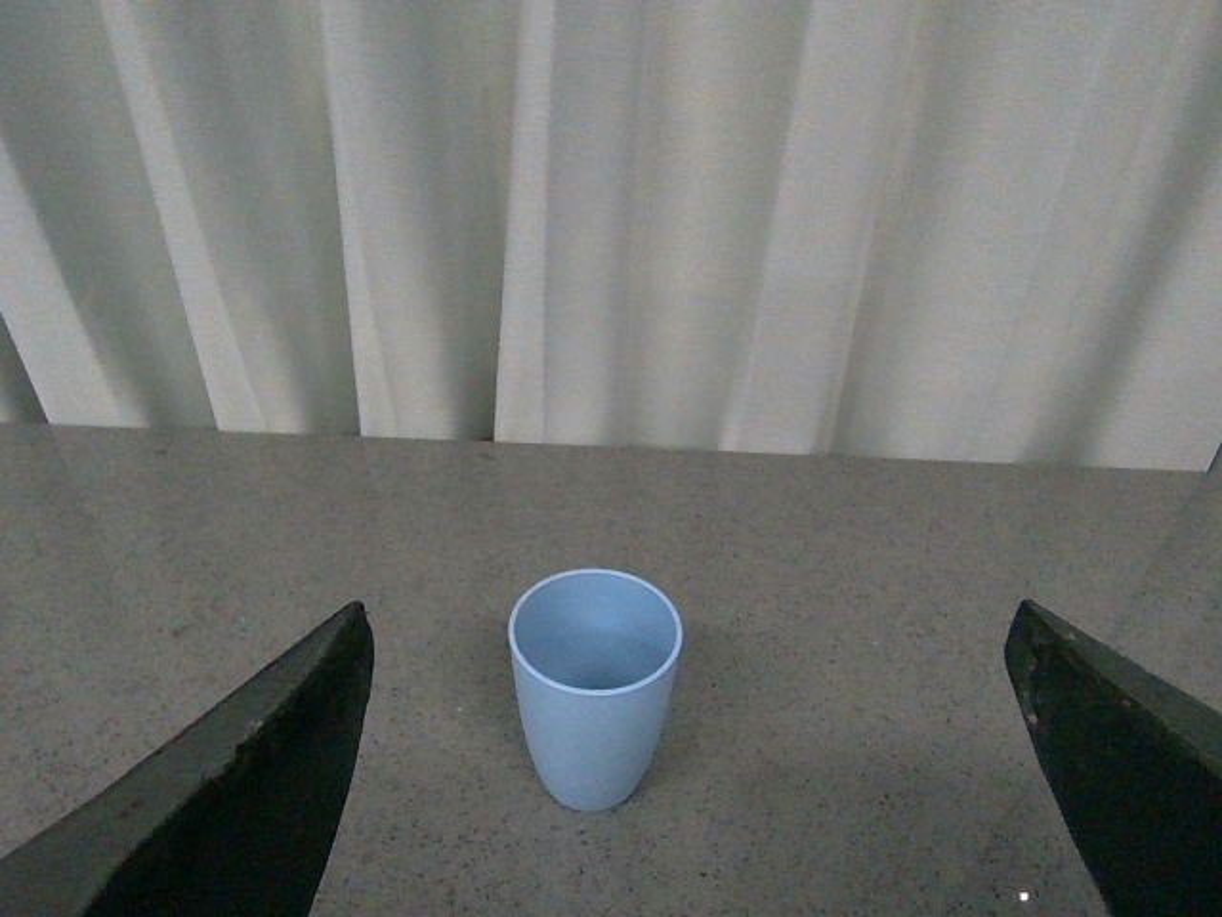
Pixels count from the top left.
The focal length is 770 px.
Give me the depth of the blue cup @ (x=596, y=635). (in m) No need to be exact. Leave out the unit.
0.39

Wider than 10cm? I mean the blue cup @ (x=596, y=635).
nope

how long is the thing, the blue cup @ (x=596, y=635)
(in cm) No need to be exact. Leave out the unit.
12

